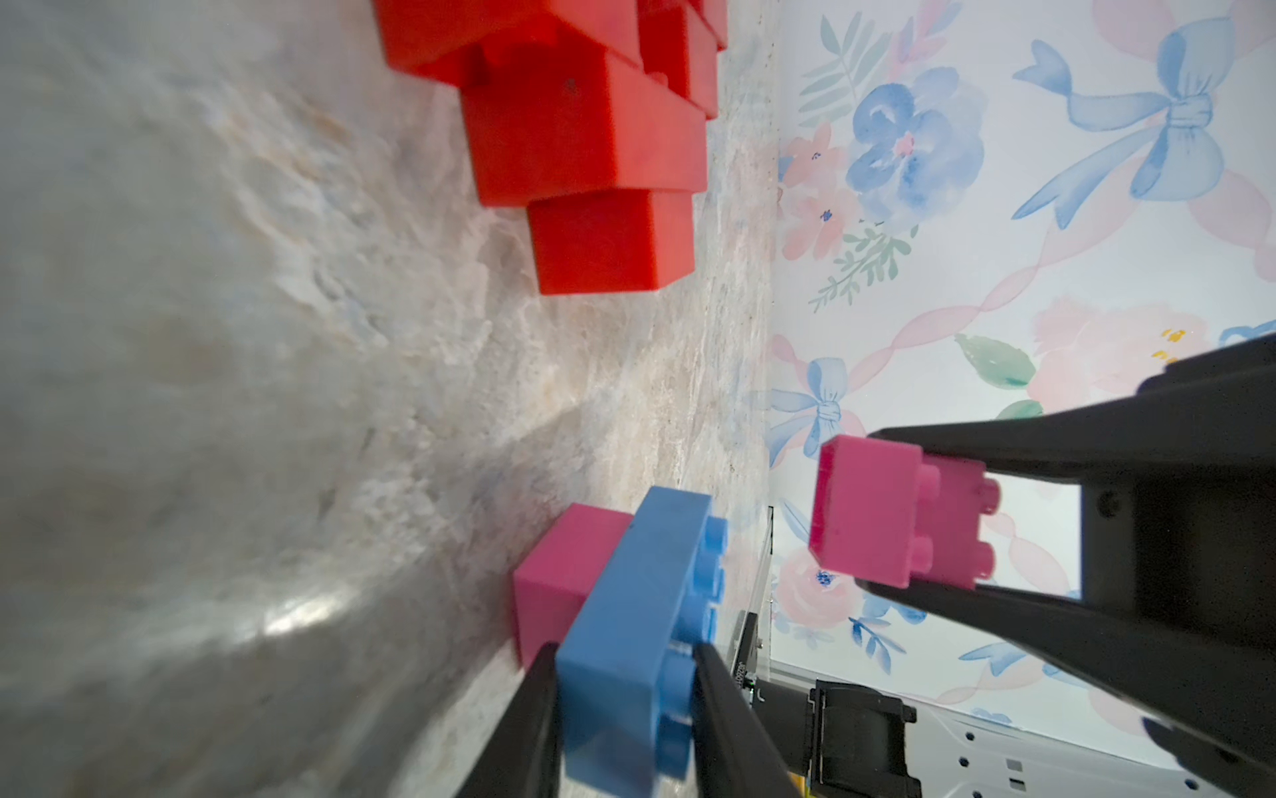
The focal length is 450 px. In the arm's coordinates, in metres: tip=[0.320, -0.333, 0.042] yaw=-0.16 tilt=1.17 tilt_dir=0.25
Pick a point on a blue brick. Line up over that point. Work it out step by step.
Blue brick: pixel (636, 622)
Where the gripper would land: (531, 629)
Gap right in the picture ≈ -0.008 m (as if seen from straight overhead; perspective puts the point's pixel right of the landing spot)
Gap up in the picture ≈ 0.013 m
Picture right, in the arm's axes = (cos(yaw), sin(yaw)) = (cos(-0.16), sin(-0.16)) = (0.987, -0.159)
Picture up, in the arm's axes = (-sin(yaw), cos(yaw)) = (0.159, 0.987)
Move = gap right * picture right + gap up * picture up = -0.008 * (0.987, -0.159) + 0.013 * (0.159, 0.987) = (-0.006, 0.014) m
Target = tip + move = (0.320, -0.333) + (-0.006, 0.014) = (0.314, -0.319) m
Distance to move = sqrt((-0.006)^2 + 0.014^2) = 0.015 m
Lined up to begin with (within 0.02 m)? 0.015 < 0.02, so yes
